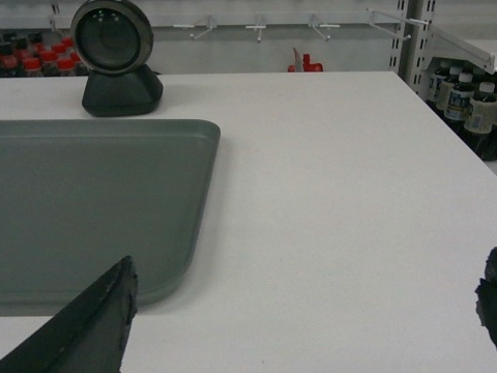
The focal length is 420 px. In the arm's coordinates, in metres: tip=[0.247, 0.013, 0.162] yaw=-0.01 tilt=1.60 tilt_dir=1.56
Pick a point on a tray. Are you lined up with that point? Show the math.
Tray: pixel (136, 208)
Spot straight below the gripper: below the image
Offset right in the image ≈ -0.125 m
Offset up in the image ≈ 0.213 m
Image right, in the arm's axes = (cos(yaw), sin(yaw)) = (cos(-0.01), sin(-0.01)) = (1.000, -0.010)
Image up, in the arm's axes = (-sin(yaw), cos(yaw)) = (0.010, 1.000)
Move = offset right × image right + offset up × image up = -0.125 × (1.000, -0.010) + 0.213 × (0.010, 1.000) = (-0.123, 0.214) m
New position = tip + move = (0.247, 0.013) + (-0.123, 0.214) = (0.124, 0.227) m
Distance to move = √((-0.123)² + 0.214²) = 0.247 m
Lined up (within 0.02 m)? 0.247 ≥ 0.02, so no
